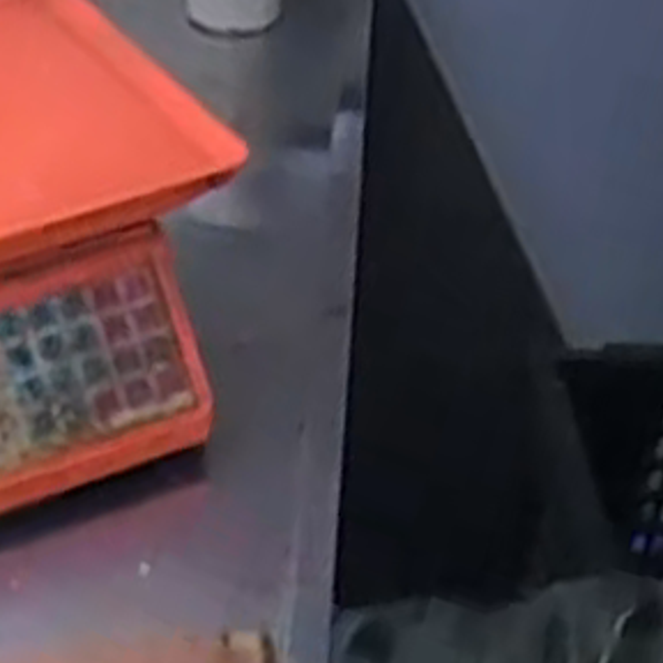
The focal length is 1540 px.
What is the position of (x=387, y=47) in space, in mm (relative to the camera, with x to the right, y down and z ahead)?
(46, -233, 1279)

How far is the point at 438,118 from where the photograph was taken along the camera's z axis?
4.316 ft

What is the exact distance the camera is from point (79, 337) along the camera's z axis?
70.9 centimetres

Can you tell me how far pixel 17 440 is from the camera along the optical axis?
2.288 ft

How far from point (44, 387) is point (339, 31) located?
67.1cm

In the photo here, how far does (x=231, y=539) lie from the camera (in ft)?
2.35

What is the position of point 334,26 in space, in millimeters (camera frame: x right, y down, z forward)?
(2, -255, 1300)

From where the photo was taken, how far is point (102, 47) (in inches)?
32.30

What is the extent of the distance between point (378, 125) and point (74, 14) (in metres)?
0.54

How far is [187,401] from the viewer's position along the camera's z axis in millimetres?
728

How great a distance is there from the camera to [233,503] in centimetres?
73.0

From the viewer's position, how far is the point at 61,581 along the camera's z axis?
27.09 inches

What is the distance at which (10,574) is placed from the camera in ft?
2.25

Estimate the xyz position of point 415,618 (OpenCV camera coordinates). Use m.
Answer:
(0.026, 0.088, 0.470)
